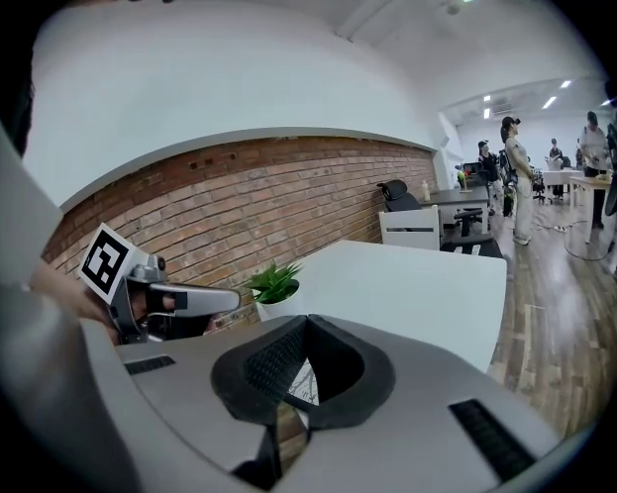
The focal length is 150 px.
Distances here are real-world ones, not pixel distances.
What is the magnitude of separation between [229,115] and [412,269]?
3.073ft

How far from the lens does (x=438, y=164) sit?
1.853m

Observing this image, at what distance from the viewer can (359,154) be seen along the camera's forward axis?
1038 mm

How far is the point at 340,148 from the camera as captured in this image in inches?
37.13

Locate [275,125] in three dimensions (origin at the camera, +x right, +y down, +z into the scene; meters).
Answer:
(-0.155, -0.578, 0.590)

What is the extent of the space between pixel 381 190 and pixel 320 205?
1.963ft

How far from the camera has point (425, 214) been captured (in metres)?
0.682

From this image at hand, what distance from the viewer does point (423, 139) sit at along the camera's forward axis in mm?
1405

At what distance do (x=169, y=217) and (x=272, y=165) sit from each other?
57.1 centimetres

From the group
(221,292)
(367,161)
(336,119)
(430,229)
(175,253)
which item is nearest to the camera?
(221,292)

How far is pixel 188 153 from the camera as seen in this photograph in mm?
530

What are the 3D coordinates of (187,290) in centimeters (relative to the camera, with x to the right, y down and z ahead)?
(-13.1, 4.9, 13.5)

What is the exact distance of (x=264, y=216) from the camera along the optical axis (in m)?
0.745

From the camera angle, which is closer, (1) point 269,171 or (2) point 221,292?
(2) point 221,292

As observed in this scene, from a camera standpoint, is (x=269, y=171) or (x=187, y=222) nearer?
(x=187, y=222)

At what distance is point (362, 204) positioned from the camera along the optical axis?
3.521 ft

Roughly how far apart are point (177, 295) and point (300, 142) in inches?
37.95

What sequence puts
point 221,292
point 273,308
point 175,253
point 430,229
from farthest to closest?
point 430,229
point 175,253
point 273,308
point 221,292

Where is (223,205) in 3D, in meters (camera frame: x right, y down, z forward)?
(-0.404, -0.194, 0.643)

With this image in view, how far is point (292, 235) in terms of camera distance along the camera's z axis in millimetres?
824

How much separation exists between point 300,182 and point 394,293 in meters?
0.732

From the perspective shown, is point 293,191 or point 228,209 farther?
point 293,191
